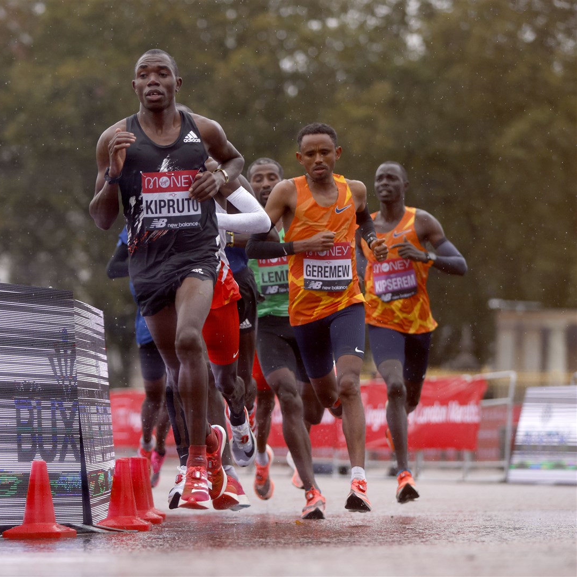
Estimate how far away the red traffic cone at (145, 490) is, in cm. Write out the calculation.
Edges: (132, 457), (154, 524)
Actual size ≈ 40.5 cm
Size in pixels = √((154 - 132)² + (524 - 457)²) = 71 px
Focal length ≈ 3200 px
Distance from the camera = focal length × actual size / size in pixels = 3200 × 40.5 / 71 = 1825.4 cm
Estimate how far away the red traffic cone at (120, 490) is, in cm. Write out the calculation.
Edges: (123, 457), (123, 529)
Actual size ≈ 37.5 cm
Size in pixels = 529 - 457 = 72 px
Distance from the camera = focal length × actual size / size in pixels = 3200 × 37.5 / 72 = 1666.7 cm
